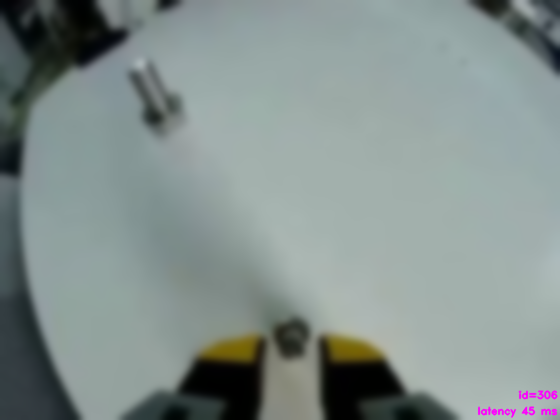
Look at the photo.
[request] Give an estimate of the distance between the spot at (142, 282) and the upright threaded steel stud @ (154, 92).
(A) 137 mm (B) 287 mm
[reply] A
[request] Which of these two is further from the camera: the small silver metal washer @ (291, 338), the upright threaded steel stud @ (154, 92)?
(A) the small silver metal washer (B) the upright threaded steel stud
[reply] B
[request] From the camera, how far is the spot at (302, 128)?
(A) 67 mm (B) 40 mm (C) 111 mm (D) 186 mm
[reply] D
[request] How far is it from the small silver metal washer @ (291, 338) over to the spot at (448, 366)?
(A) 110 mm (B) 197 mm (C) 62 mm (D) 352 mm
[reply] A
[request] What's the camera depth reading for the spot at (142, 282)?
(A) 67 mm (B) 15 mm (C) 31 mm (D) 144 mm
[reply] D
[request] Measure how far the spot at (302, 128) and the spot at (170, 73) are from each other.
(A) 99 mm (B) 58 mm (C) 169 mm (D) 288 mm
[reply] C
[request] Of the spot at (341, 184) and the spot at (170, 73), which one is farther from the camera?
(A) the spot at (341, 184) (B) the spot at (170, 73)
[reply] B
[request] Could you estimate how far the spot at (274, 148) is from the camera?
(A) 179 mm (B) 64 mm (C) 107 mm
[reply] A
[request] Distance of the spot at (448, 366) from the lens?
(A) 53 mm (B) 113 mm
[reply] B
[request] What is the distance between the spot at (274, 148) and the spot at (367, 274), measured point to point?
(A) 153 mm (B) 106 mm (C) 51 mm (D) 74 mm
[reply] B
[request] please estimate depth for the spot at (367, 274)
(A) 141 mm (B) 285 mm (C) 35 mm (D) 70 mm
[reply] A
